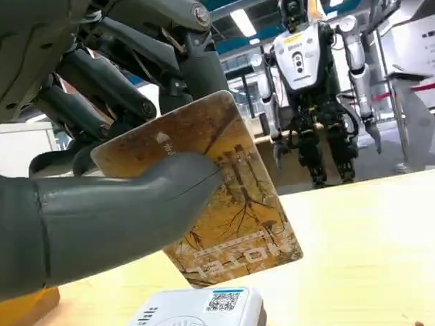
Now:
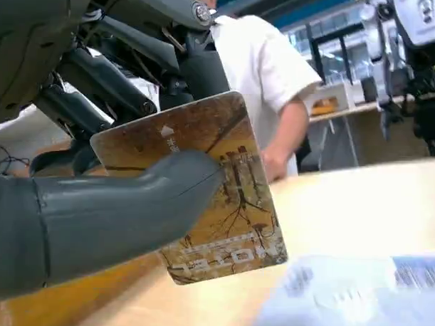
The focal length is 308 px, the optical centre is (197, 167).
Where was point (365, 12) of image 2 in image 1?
[254, 60]
